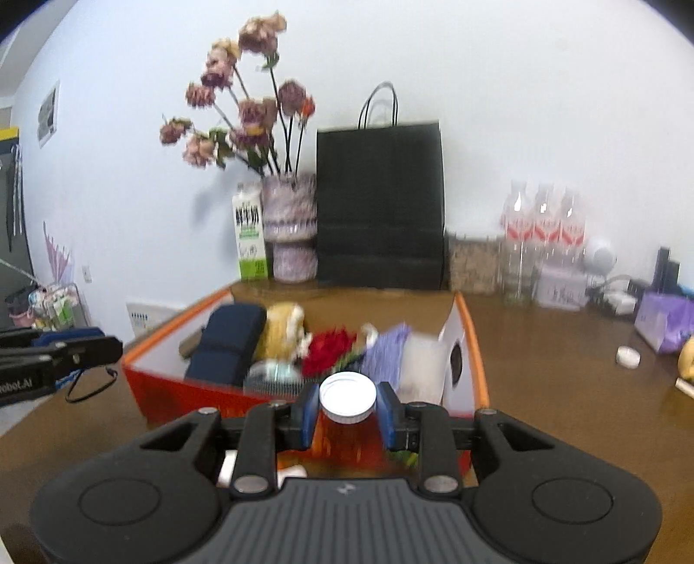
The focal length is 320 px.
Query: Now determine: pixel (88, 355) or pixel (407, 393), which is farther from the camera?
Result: Pixel (407, 393)
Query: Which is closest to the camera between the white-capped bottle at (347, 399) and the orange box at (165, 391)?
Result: The white-capped bottle
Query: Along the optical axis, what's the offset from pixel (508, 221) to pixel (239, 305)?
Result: Approximately -8.4in
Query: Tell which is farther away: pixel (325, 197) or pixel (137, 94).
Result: Pixel (137, 94)
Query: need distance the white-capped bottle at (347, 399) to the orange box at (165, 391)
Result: Approximately 8.2in
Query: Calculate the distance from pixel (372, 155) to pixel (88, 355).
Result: Approximately 22.2in
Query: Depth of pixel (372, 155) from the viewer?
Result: Approximately 22.1in
